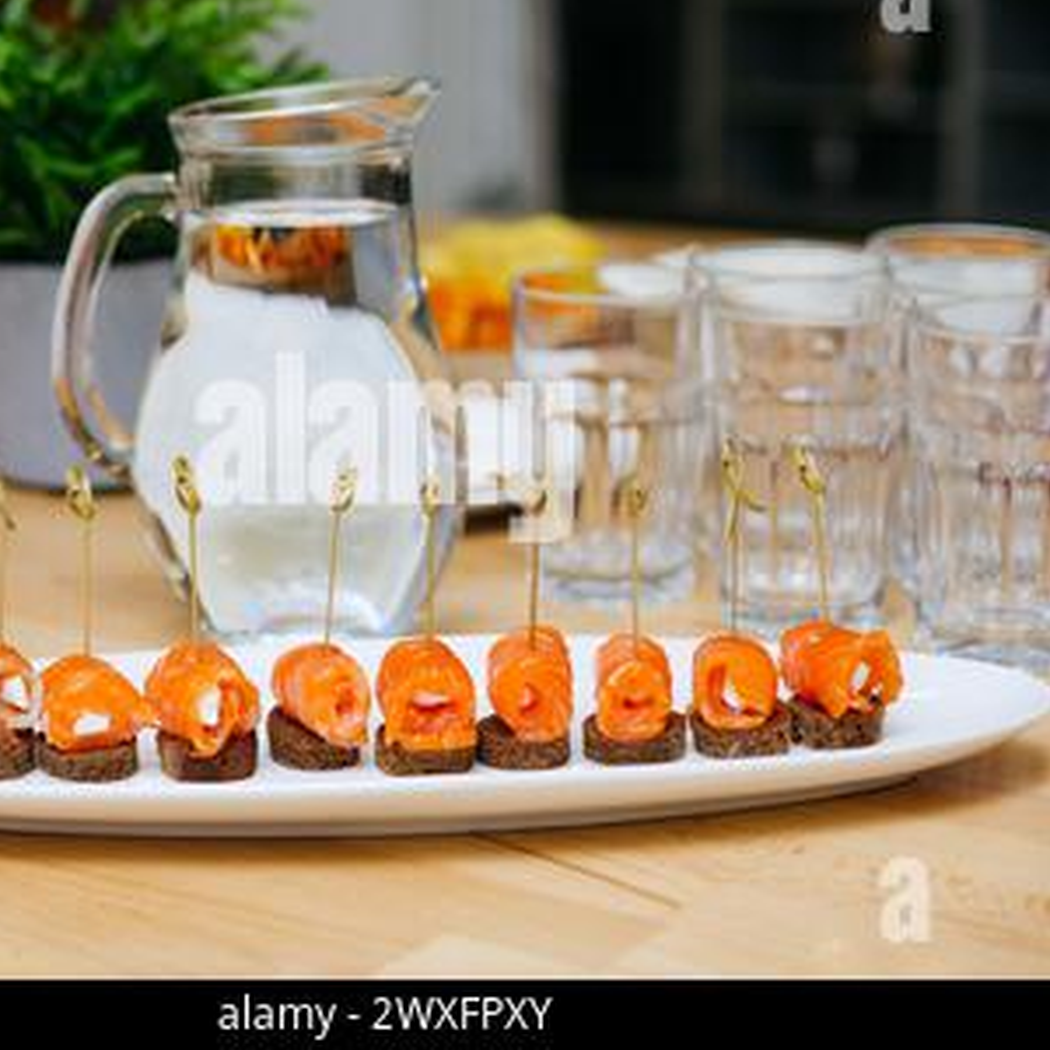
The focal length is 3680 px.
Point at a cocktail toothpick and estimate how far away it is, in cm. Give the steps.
Position in the image: (736, 523)
Opposite edges: (729, 439), (736, 628)
Span in pixels = sqrt((736 - 729)^2 + (628 - 439)^2) = 189 px
Real span ≈ 6.3 cm
Distance from the camera = focal length * real span / span in pixels = 3680 * 6.3 / 189 = 122.7 cm
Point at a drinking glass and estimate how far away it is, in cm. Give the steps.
Position in the image: (813, 400)
Opposite edges: (792, 243), (817, 607)
Span in pixels = sqrt((817 - 792)^2 + (607 - 243)^2) = 365 px
Real span ≈ 14.4 cm
Distance from the camera = focal length * real span / span in pixels = 3680 * 14.4 / 365 = 145.2 cm
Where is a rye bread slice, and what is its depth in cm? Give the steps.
Position in the image: (638, 750)
Opposite edges: (586, 750), (684, 740)
Span in pixels = sqrt((684 - 586)^2 + (750 - 740)^2) = 99 px
Real span ≈ 3.2 cm
Distance from the camera = focal length * real span / span in pixels = 3680 * 3.2 / 99 = 118.9 cm
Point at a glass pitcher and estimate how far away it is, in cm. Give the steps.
Position in the image: (278, 355)
Opposite edges: (271, 96), (292, 628)
Span in pixels = sqrt((292 - 271)^2 + (628 - 96)^2) = 532 px
Real span ≈ 19.6 cm
Distance from the camera = focal length * real span / span in pixels = 3680 * 19.6 / 532 = 135.6 cm
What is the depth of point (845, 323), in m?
1.444
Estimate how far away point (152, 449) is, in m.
1.379
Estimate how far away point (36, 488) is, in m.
1.647
